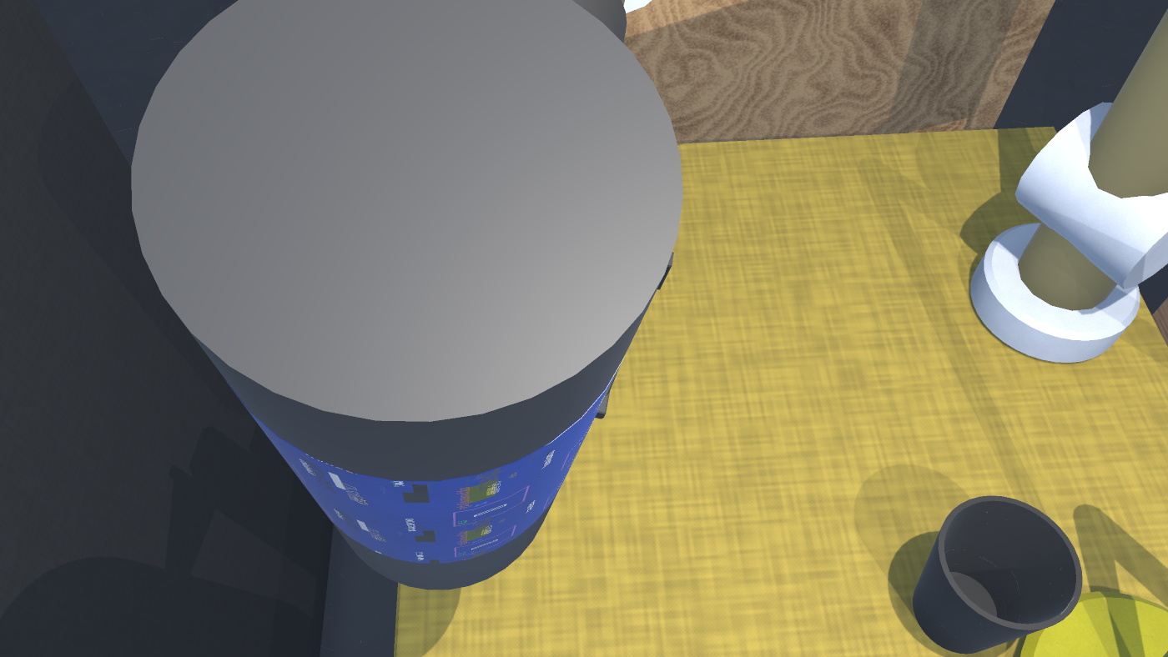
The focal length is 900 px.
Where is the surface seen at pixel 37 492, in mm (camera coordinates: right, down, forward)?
(-358, 107, 589)

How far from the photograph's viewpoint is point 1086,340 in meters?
0.593

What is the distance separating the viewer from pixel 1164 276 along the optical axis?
1591 mm

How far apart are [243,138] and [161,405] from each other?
714 mm

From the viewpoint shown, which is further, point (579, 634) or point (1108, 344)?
point (1108, 344)

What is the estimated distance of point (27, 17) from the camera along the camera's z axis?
0.606 m

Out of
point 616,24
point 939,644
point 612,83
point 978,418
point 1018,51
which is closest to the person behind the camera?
point 612,83

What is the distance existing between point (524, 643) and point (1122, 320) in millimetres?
441

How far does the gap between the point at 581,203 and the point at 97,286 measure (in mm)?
647

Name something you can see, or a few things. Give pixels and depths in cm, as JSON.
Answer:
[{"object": "bottle", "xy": [412, 251], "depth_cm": 14.1}]

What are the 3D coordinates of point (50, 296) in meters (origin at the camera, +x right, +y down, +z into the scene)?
(-0.365, -0.022, 0.617)

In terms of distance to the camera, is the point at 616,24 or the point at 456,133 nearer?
the point at 456,133

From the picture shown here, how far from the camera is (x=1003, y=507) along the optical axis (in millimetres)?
478

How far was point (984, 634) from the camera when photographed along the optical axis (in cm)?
46.0

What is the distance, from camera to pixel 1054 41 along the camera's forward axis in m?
1.964

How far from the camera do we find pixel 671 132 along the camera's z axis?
15.5 centimetres

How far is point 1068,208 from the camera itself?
54.4cm
